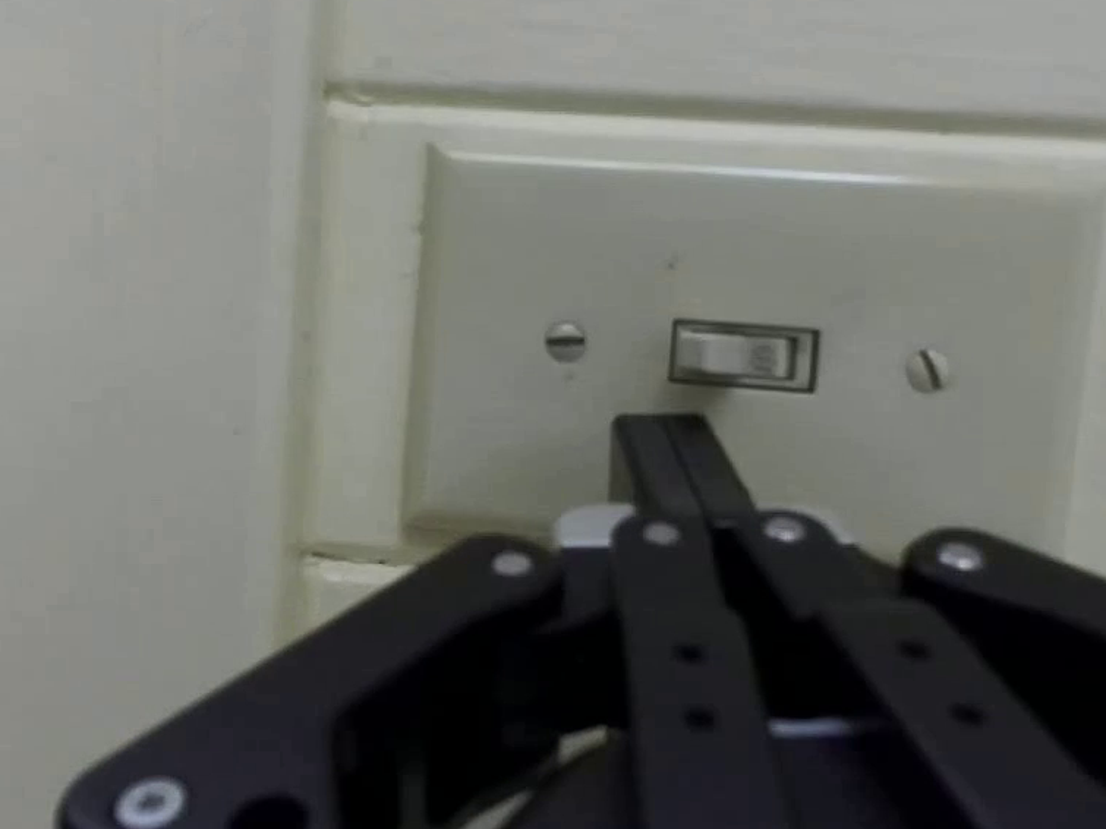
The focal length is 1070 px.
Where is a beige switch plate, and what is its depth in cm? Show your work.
Position in the image: (886, 240)
Edges: (320, 326), (1083, 357)
Apparent size = √((1083 − 320)² + (357 − 326)²) = 764 px
Actual size ≈ 12.7 cm
Depth = focal length × actual size ÷ apparent size = 1070 × 12.7 ÷ 764 = 17.8 cm
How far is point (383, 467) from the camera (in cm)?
19.0
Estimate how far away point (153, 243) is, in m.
0.177
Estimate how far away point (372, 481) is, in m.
0.190
